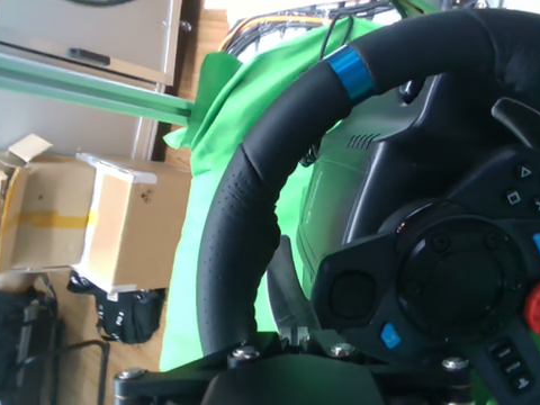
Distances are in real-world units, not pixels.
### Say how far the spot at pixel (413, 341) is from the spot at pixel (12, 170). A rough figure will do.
~165 cm

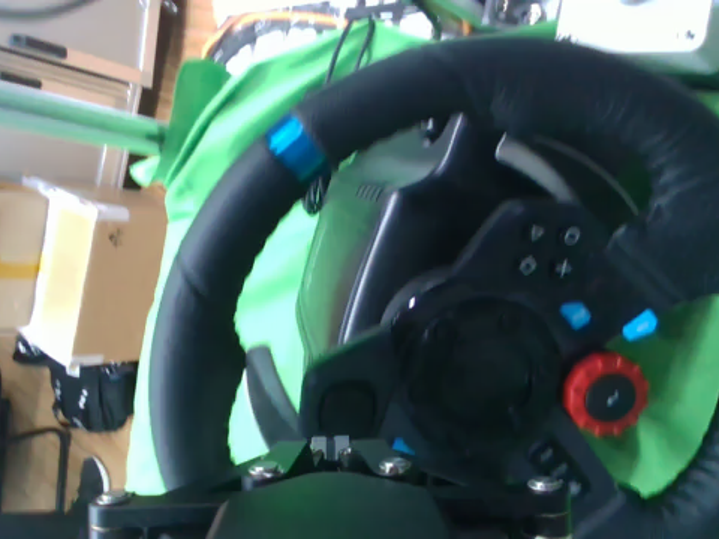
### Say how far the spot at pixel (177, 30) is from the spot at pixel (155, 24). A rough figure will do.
~7 cm

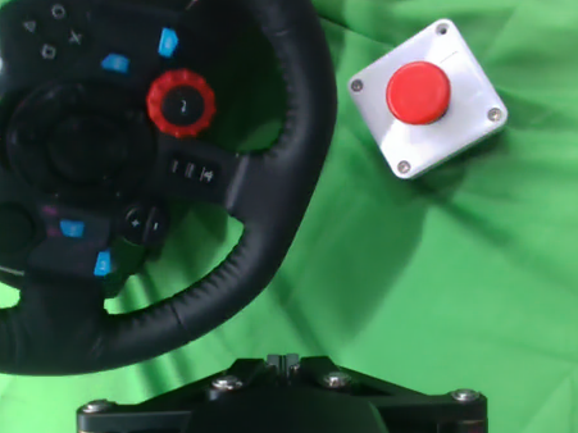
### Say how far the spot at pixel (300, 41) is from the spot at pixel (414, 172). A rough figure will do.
~10 cm

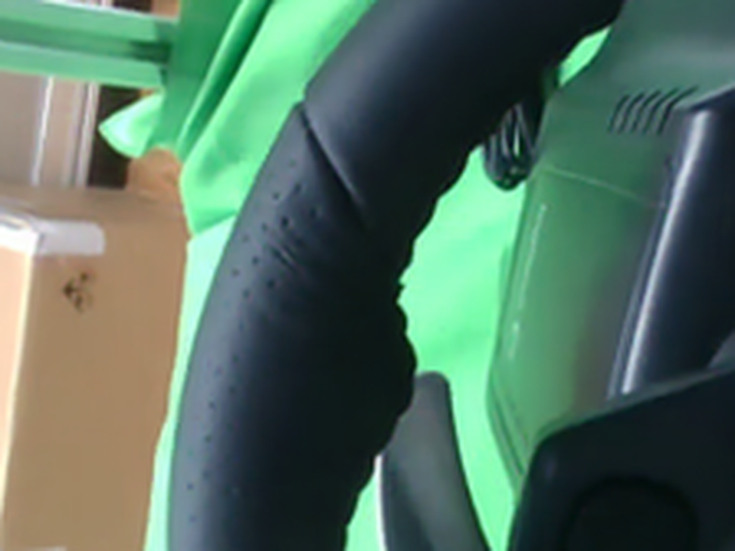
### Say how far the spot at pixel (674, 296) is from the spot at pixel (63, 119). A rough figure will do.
~190 cm

